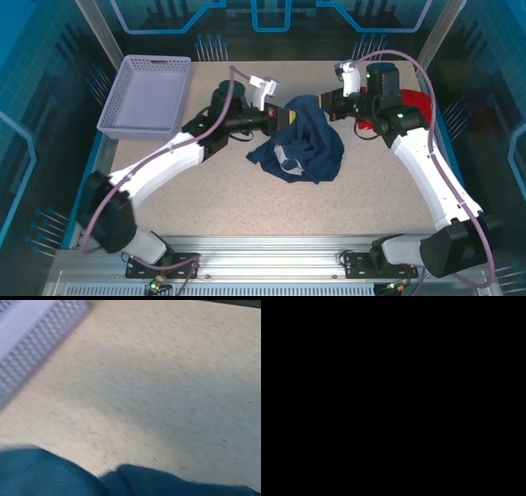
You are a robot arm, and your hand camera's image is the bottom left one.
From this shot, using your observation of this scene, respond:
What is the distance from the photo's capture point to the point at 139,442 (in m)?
0.45

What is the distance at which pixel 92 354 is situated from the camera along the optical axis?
0.59m

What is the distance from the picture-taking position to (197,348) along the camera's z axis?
519 millimetres

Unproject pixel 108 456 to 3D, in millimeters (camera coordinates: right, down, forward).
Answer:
(-33, 87, 447)

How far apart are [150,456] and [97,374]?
0.643 ft

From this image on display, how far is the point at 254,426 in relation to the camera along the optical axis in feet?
1.35

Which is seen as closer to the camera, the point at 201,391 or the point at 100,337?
the point at 201,391

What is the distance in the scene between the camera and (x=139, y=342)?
0.57 meters

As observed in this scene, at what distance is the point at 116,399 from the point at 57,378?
5.56 inches

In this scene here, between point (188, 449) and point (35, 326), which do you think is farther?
point (35, 326)

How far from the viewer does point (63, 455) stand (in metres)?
0.47

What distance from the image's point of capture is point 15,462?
0.438 feet

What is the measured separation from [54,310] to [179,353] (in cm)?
25.2

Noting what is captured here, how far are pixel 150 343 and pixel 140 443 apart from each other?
20.1 cm

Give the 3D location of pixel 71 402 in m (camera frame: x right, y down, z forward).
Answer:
(-0.105, 0.008, 0.530)

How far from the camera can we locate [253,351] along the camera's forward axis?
19.00 inches

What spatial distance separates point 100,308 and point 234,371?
33.0cm

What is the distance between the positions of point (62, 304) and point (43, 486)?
1.700ft

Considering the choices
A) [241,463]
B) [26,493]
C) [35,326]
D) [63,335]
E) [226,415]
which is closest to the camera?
[26,493]

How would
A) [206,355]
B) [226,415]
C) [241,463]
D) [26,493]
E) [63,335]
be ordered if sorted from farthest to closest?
[63,335] → [206,355] → [226,415] → [241,463] → [26,493]

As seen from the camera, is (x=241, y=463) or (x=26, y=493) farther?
(x=241, y=463)

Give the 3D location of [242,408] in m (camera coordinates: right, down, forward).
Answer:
(0.156, 0.016, 0.431)

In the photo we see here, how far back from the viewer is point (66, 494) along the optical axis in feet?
0.43
